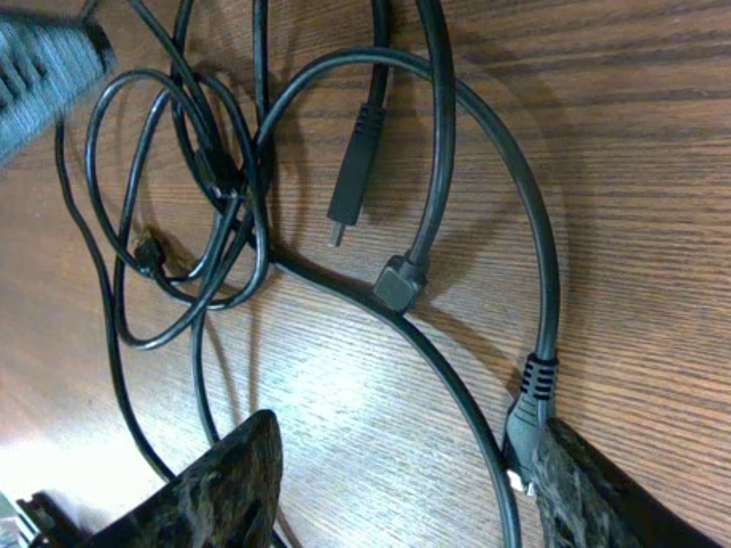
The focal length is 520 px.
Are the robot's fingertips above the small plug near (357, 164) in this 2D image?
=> No.
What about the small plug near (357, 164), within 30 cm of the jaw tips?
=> Yes.
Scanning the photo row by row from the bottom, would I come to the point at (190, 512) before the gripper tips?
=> Yes.
